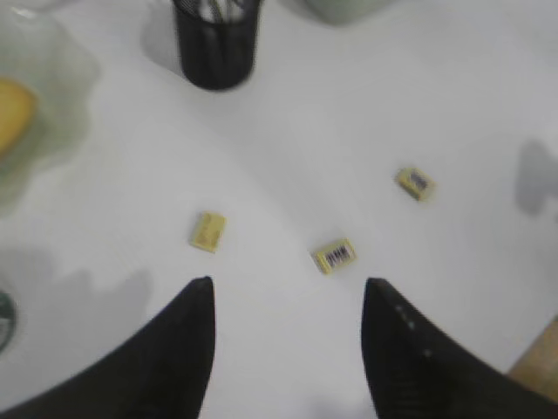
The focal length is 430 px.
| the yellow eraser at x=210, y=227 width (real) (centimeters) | 2 |
